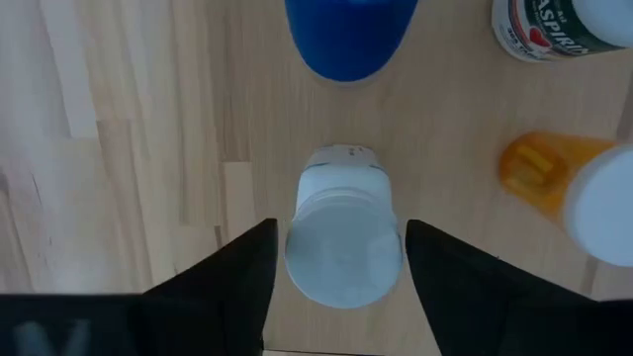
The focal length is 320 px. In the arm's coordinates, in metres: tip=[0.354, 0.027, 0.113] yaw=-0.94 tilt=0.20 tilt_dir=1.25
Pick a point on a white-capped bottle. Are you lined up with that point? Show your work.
White-capped bottle: at (344, 240)
Where the gripper would land: (348, 236)
Gap right in the image ~ -0.001 m
Gap up in the image ~ 0.002 m
Image right, in the arm's axes = (cos(yaw), sin(yaw)) = (cos(-0.94), sin(-0.94)) = (0.590, -0.808)
Image up, in the arm's axes = (-sin(yaw), cos(yaw)) = (0.808, 0.590)
Move = gap right * image right + gap up * image up = -0.001 * (0.590, -0.808) + 0.002 * (0.808, 0.590) = (0.001, 0.002) m
Target = tip + move = (0.354, 0.027) + (0.001, 0.002) = (0.355, 0.029) m
Distance to move = sqrt(0.001**2 + 0.002**2) = 0.002 m
Lined up (within 0.02 m)? 0.002 < 0.02, so yes
